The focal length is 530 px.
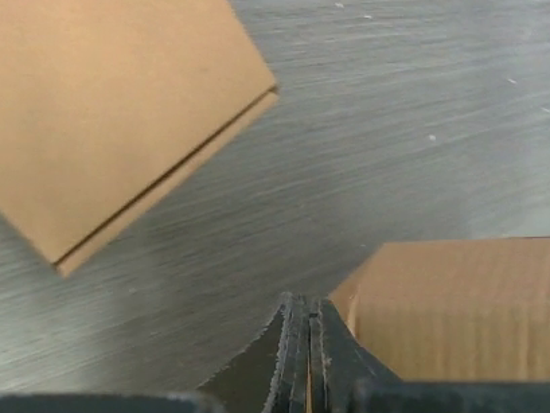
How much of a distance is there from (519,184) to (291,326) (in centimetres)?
35.4

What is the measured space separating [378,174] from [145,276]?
0.518 ft

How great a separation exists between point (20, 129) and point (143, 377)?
133 mm

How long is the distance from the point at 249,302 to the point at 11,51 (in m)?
0.165

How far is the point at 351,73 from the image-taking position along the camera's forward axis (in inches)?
12.70

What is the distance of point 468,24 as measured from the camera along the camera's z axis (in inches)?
14.52

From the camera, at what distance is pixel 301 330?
0.366ft

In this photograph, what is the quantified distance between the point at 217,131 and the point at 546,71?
1.005 ft

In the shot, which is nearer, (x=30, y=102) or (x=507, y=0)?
(x=30, y=102)

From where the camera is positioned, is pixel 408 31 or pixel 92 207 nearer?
pixel 92 207

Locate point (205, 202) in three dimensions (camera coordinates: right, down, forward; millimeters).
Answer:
(-36, -2, 281)

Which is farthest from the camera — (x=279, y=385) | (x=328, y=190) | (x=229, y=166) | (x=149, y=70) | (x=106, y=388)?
(x=328, y=190)

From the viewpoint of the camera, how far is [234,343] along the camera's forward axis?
0.294 meters

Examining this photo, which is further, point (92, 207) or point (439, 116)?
point (439, 116)

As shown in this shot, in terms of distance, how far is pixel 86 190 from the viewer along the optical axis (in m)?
0.223

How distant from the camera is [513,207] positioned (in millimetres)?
405

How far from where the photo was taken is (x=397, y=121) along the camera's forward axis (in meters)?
0.342

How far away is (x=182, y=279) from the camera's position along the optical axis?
0.909ft

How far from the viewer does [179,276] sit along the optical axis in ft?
0.906

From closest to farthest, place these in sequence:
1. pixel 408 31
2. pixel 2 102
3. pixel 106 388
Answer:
pixel 2 102 < pixel 106 388 < pixel 408 31

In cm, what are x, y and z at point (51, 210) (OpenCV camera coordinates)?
(-8.8, 0.2, 21.7)

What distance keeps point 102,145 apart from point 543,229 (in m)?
0.363

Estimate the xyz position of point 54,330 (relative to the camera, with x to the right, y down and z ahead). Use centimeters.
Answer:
(-10.2, 5.7, 24.8)
